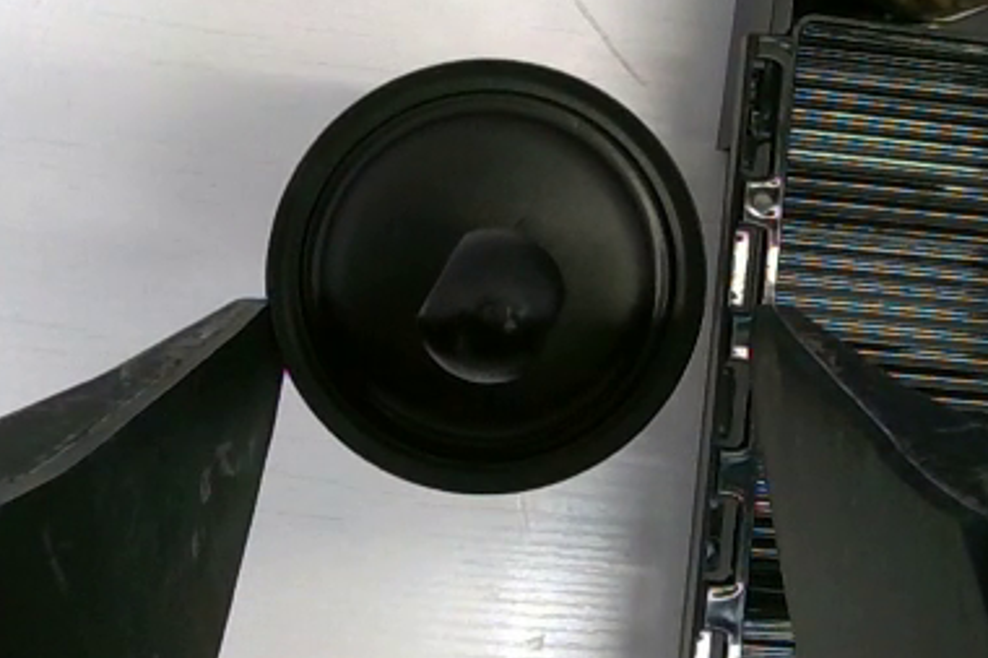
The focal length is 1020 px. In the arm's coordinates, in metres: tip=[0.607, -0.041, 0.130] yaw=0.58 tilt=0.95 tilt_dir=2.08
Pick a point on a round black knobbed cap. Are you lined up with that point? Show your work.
Round black knobbed cap: at (490, 256)
Going straight down, the gripper lands at: (510, 327)
Offset right in the image ≈ -0.003 m
Offset up in the image ≈ 0.009 m
Image right, in the arm's axes = (cos(yaw), sin(yaw)) = (cos(0.58), sin(0.58)) = (0.836, 0.548)
Image up, in the arm's axes = (-sin(yaw), cos(yaw)) = (-0.548, 0.836)
Move = offset right × image right + offset up × image up = -0.003 × (0.836, 0.548) + 0.009 × (-0.548, 0.836) = (-0.007, 0.006) m
Target = tip + move = (0.607, -0.041) + (-0.007, 0.006) = (0.600, -0.035) m
Length of the move = √((-0.007)² + 0.006²) = 0.009 m
Lined up (within 0.02 m)? 0.009 < 0.02, so yes
